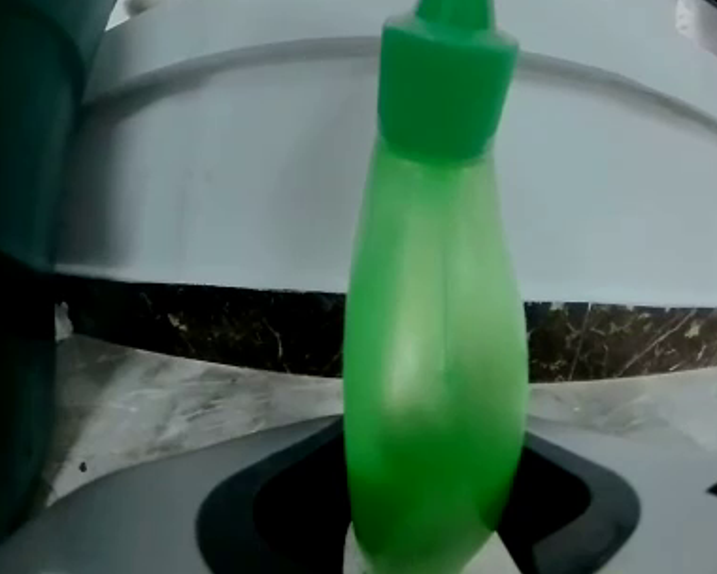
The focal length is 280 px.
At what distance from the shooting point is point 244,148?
267 mm

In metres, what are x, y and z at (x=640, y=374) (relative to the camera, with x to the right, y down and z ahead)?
(0.346, 0.117, 0.242)

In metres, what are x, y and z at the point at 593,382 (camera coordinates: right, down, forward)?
(0.271, 0.118, 0.256)

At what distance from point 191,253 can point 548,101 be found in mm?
405

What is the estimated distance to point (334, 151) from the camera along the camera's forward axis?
0.831 ft

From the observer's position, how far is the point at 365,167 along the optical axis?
25.2cm

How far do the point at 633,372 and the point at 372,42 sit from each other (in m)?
0.468

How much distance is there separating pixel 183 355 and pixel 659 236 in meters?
0.579

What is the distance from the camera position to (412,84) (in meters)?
0.058

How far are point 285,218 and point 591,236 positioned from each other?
0.312 m

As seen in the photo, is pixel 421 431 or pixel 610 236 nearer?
pixel 421 431

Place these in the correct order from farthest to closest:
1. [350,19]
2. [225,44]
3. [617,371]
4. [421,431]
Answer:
[617,371], [225,44], [350,19], [421,431]

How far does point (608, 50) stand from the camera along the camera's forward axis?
15.7 cm

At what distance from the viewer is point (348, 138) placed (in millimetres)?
248

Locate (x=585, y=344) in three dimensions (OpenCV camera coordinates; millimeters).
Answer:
(246, 67, 248)

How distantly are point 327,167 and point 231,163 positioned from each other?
4.09 inches

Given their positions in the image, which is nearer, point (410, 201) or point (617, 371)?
point (410, 201)

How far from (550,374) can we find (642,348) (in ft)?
0.424

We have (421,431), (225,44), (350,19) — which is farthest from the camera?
(225,44)

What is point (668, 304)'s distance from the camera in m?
0.216

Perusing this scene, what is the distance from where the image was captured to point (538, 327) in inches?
9.98

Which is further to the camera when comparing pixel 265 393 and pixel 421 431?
pixel 265 393

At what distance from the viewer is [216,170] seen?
0.279m
